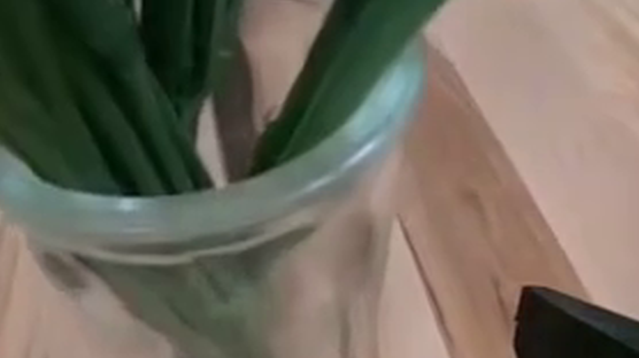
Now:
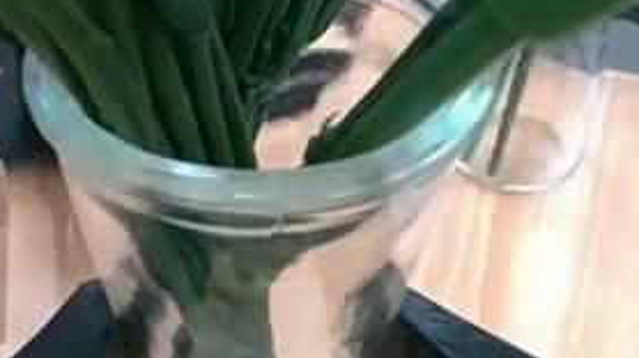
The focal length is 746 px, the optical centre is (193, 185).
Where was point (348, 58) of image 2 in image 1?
moved
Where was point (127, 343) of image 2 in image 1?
on the gripper
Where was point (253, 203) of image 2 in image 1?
moved
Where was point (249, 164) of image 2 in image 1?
moved
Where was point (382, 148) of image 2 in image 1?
moved
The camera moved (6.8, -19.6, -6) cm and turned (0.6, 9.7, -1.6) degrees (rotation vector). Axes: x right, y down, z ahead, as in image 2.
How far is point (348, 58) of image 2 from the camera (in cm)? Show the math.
Match in image 1: it moved, so can't triangulate
Depth by eye: about 8.3 cm
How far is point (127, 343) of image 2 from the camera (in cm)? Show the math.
Match in image 1: it moves with the camera, so can't triangulate
Depth by eye: about 8.8 cm
